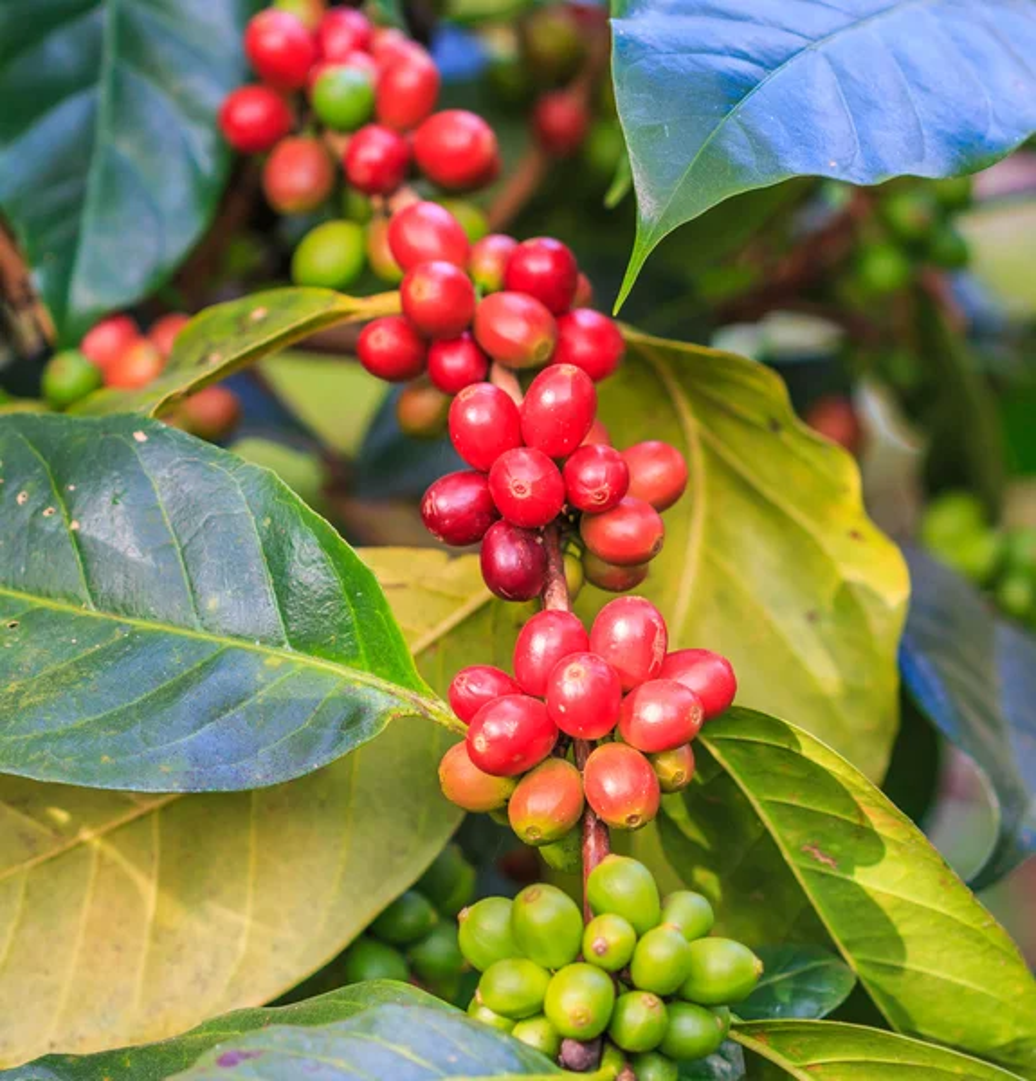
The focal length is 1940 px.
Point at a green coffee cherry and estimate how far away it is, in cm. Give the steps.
Position in the image: (546, 925)
Edges: (530, 887), (563, 966)
Apparent size = sqrt((563 - 530)**2 + (966 - 887)**2) = 86 px
True size ~ 1.4 cm
Depth = focal length * true size / apparent size = 1940 * 1.4 / 86 = 31.6 cm
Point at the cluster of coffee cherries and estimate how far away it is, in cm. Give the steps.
Position in the image: (584, 708)
Edges: (444, 791), (717, 654)
Apparent size = sqrt((717 - 444)**2 + (791 - 654)**2) = 305 px
True size ~ 5.1 cm
Depth = focal length * true size / apparent size = 1940 * 5.1 / 305 = 32.4 cm
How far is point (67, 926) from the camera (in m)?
0.354
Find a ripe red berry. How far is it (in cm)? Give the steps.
Position in the image: (631, 638)
Edges: (618, 597), (642, 681)
Apparent size = sqrt((642 - 618)**2 + (681 - 597)**2) = 87 px
True size ~ 1.5 cm
Depth = focal length * true size / apparent size = 1940 * 1.5 / 87 = 33.4 cm
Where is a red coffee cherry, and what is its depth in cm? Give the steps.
Position in the image: (584, 696)
Edges: (577, 653), (591, 737)
Apparent size = sqrt((591 - 577)**2 + (737 - 653)**2) = 85 px
True size ~ 1.4 cm
Depth = focal length * true size / apparent size = 1940 * 1.4 / 85 = 32.0 cm
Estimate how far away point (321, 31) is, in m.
0.453
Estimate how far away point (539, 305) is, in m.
0.373
